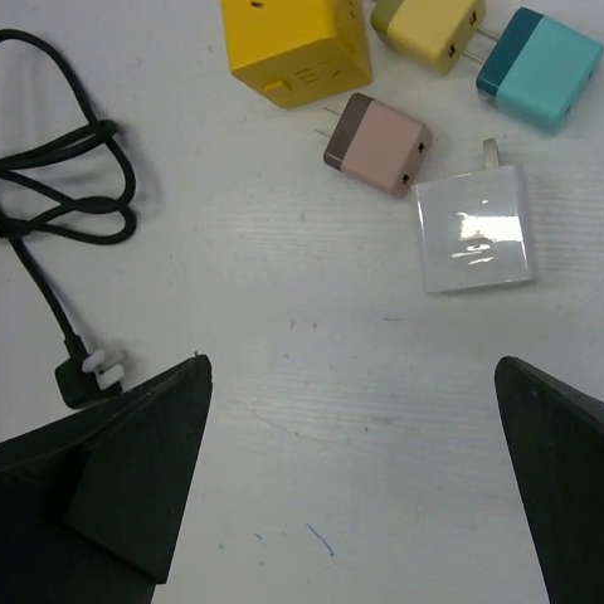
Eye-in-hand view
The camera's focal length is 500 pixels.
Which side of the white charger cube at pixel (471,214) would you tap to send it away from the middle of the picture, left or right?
left
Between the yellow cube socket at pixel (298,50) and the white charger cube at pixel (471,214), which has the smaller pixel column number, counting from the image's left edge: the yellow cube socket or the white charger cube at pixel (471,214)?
the yellow cube socket
